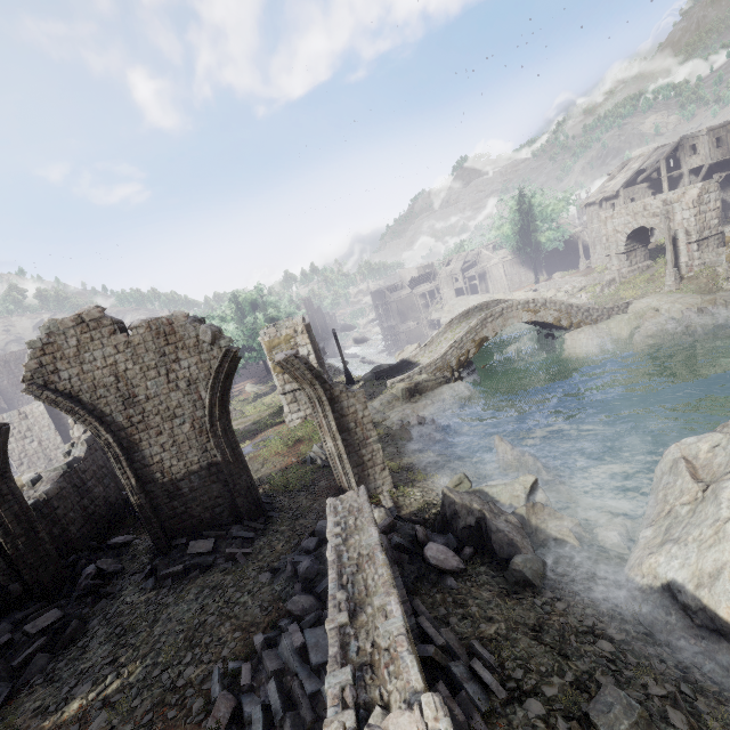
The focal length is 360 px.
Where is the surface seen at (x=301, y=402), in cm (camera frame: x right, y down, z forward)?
(-383, 225, 2211)

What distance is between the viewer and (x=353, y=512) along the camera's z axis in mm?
7625

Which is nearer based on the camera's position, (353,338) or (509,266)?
(509,266)

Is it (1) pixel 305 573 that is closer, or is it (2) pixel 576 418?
(1) pixel 305 573

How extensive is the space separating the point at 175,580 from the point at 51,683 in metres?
2.83

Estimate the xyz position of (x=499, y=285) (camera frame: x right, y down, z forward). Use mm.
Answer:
(21779, -12882, 59312)

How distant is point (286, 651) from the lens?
6.25 m

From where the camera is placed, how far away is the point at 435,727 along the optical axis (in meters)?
2.32

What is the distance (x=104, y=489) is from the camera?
1602 cm

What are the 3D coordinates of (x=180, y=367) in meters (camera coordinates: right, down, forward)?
(-5.30, 0.08, 10.51)

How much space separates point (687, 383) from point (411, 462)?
1417cm

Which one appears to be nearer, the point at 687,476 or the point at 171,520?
the point at 687,476

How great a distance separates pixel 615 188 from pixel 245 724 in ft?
160

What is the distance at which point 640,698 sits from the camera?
5.36m

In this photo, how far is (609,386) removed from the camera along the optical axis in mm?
20188

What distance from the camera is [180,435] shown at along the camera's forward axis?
10.8 m

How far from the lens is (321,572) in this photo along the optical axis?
28.1 feet

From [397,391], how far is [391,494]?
11.3 metres

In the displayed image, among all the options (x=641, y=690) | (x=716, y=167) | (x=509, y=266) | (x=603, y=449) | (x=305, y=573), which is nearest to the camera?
(x=641, y=690)

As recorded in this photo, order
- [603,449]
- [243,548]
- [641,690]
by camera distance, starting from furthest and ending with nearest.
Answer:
[603,449], [243,548], [641,690]

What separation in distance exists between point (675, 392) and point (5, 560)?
2593 cm

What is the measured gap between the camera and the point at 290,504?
12609mm

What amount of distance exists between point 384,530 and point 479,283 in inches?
2301
